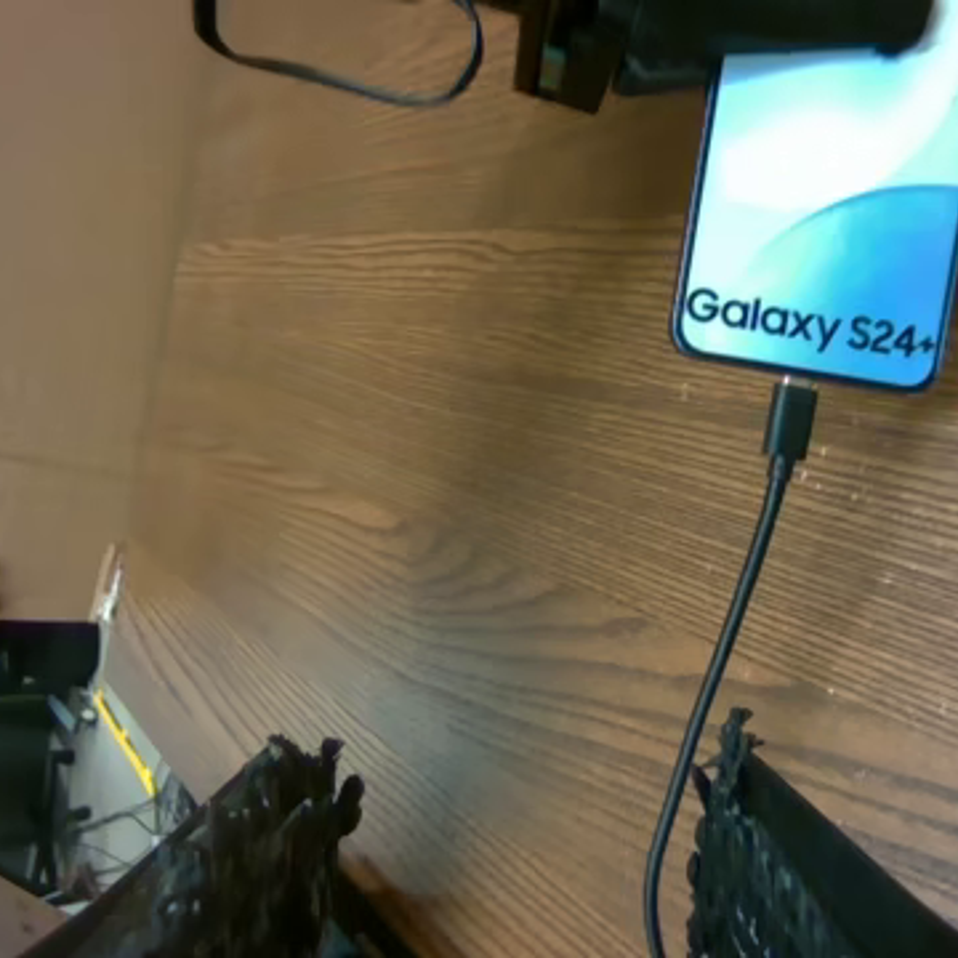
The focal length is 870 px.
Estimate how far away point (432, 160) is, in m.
0.510
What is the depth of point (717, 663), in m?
0.292
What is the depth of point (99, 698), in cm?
304.2
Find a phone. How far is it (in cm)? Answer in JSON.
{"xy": [844, 131], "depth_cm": 24.0}
